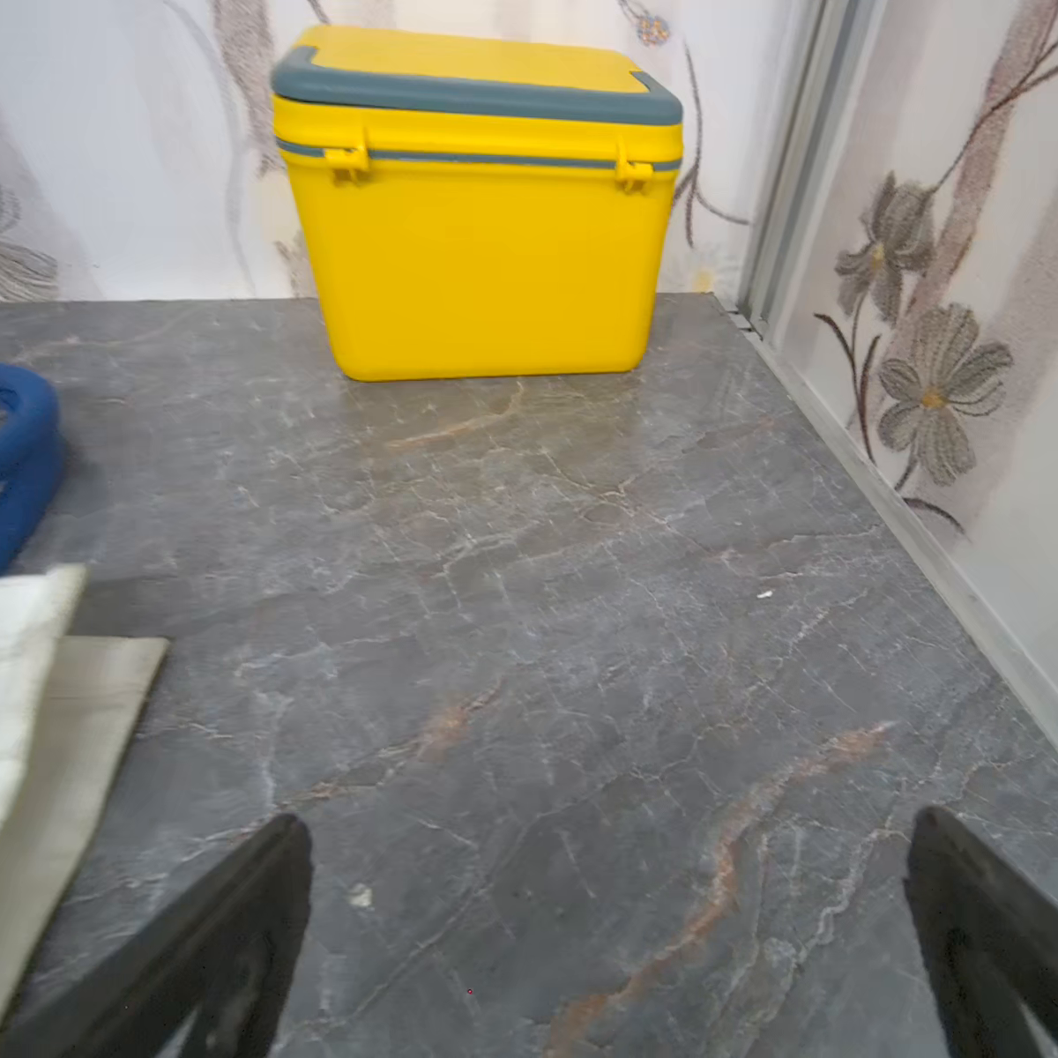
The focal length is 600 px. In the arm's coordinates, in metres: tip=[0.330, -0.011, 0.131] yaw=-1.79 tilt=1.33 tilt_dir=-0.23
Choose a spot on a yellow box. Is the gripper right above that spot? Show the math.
Yellow box: at (483, 163)
Spot straight below the gripper: (572, 1040)
Offset right in the image: about -0.067 m
Offset up in the image: about 0.309 m
Image right, in the arm's axes = (cos(yaw), sin(yaw)) = (cos(-1.79), sin(-1.79)) = (-0.217, -0.976)
Image up, in the arm's axes = (-sin(yaw), cos(yaw)) = (0.976, -0.217)
Move = offset right * image right + offset up * image up = -0.067 * (-0.217, -0.976) + 0.309 * (0.976, -0.217) = (0.316, -0.002) m
Target = tip + move = (0.330, -0.011) + (0.316, -0.002) = (0.646, -0.013) m
Distance to move = sqrt(0.316^2 + (-0.002)^2) = 0.316 m
Lined up (within 0.02 m)? 0.316 >= 0.02, so no
